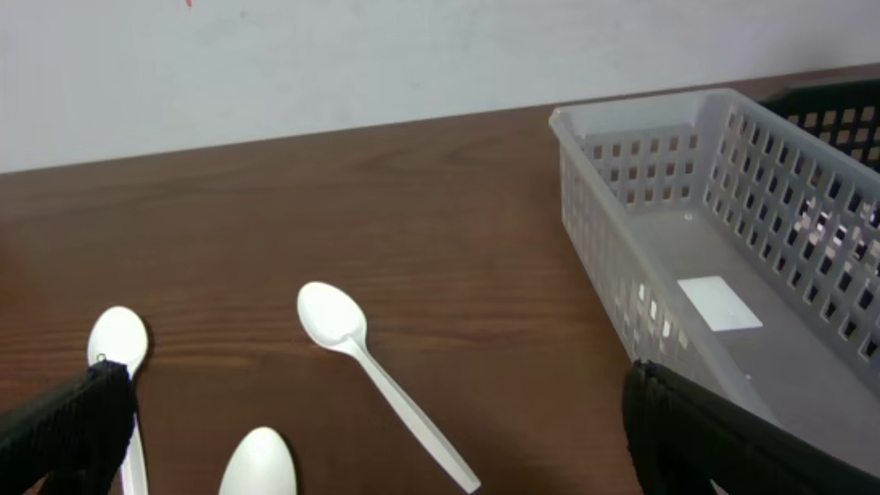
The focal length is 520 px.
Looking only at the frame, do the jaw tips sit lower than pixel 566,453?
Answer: No.
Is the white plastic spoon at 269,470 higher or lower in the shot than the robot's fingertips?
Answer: Lower.
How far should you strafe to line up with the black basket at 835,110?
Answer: 31.1 centimetres right.
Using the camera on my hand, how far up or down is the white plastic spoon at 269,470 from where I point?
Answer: 15.5 centimetres down.
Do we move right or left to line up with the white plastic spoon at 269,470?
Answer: Left.
